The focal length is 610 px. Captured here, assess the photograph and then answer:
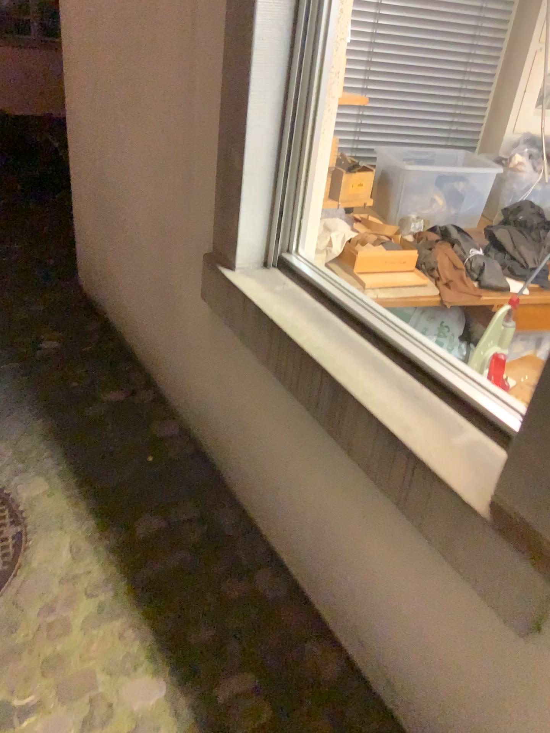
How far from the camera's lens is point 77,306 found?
312 centimetres

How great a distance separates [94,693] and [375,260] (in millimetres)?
1605

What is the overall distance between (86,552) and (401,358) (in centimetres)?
100

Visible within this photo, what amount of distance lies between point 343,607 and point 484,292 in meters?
1.41

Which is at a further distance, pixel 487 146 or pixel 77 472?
pixel 487 146

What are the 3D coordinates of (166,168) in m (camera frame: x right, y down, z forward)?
(-0.34, -0.60, 1.91)

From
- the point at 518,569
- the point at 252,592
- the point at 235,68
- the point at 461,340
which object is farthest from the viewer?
the point at 461,340

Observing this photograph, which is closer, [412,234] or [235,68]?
[235,68]

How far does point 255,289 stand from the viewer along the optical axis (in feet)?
4.90

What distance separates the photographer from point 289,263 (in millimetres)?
1613

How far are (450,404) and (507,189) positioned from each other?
7.22 feet

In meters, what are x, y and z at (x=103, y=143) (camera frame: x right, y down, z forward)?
(-0.71, -0.89, 2.51)

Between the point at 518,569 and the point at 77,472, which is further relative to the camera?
the point at 77,472

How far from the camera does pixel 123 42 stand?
2168 millimetres

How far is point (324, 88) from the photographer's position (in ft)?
4.91

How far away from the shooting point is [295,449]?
145cm

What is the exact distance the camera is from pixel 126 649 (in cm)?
138

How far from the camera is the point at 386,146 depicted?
3.23 m

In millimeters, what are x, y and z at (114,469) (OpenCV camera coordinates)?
(-511, 356, 1947)

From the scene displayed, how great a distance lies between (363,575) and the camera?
1.26 metres

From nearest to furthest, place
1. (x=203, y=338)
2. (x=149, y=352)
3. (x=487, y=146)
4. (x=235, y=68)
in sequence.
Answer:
(x=235, y=68) → (x=203, y=338) → (x=149, y=352) → (x=487, y=146)

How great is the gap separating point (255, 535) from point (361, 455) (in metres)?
0.69

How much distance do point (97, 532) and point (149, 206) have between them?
3.59 ft
